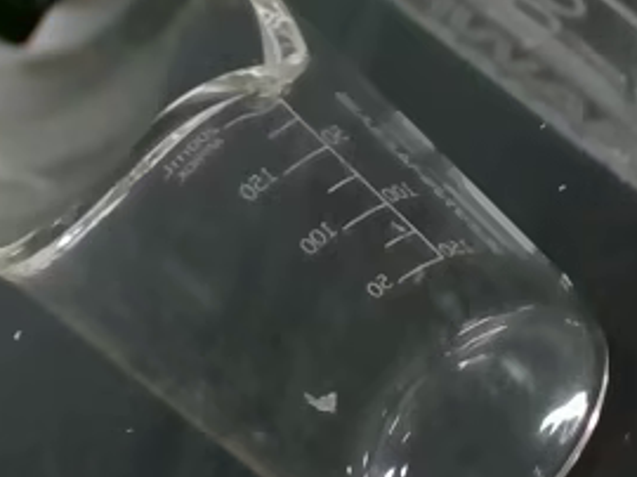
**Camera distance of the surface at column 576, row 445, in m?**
Roughly 0.247 m

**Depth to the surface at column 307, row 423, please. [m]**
Roughly 0.238 m

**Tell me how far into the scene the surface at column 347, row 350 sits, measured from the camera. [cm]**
Roughly 23.4 cm

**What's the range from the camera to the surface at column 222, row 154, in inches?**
Roughly 8.3 in

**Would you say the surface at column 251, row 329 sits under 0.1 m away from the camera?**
No

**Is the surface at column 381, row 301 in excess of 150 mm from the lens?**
Yes

